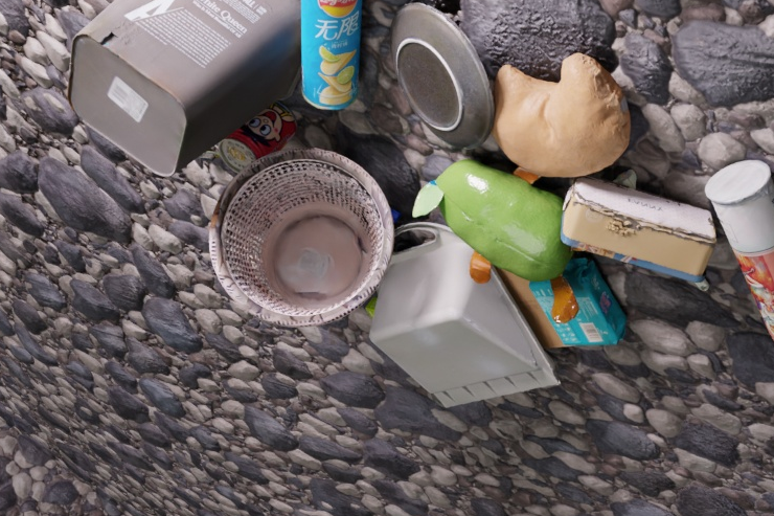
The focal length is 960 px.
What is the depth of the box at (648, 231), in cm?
107.5
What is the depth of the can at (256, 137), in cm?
127.5
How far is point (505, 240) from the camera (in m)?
1.139
